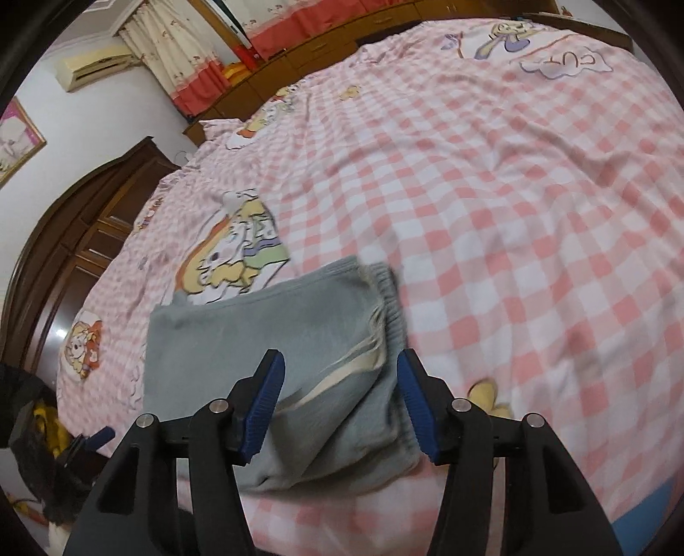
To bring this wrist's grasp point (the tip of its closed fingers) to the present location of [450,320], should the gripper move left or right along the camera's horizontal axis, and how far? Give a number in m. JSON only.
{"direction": "right", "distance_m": 0.061}

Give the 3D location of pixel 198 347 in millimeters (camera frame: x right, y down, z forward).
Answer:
(-142, 59, 226)

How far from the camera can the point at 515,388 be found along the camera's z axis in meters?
0.103

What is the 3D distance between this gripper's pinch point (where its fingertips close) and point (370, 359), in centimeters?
1.3

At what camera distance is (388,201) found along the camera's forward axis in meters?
0.220

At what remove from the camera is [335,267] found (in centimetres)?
16.9

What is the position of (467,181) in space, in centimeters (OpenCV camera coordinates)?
(10.5, -9.0, 19.2)

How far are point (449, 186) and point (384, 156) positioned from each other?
0.331ft

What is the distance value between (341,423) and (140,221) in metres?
1.130

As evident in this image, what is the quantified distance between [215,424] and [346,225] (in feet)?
0.667

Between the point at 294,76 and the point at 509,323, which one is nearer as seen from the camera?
the point at 509,323

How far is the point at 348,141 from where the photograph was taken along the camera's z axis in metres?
0.316

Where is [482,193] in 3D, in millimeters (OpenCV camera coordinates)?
(110, -74, 178)

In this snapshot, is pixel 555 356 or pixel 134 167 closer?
pixel 555 356

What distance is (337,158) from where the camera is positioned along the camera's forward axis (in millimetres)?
306

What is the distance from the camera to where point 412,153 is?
0.246 metres

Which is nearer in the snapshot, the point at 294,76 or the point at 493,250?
the point at 493,250

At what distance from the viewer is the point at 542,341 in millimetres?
109

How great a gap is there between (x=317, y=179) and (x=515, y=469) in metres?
0.333

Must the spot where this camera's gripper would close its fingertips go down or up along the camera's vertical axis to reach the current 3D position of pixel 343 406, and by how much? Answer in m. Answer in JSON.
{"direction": "down", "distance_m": 0.023}

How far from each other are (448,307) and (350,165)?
0.218 m

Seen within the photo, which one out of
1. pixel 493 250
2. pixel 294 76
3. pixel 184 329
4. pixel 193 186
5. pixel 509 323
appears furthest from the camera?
pixel 294 76

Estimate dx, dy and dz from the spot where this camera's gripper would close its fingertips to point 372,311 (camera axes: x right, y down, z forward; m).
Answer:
(0.016, -0.023, 0.018)

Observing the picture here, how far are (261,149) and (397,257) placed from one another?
440 mm

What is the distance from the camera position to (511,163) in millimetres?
182

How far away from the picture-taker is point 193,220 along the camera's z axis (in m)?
0.504

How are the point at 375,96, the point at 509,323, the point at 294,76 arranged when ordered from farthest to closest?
the point at 294,76 → the point at 375,96 → the point at 509,323
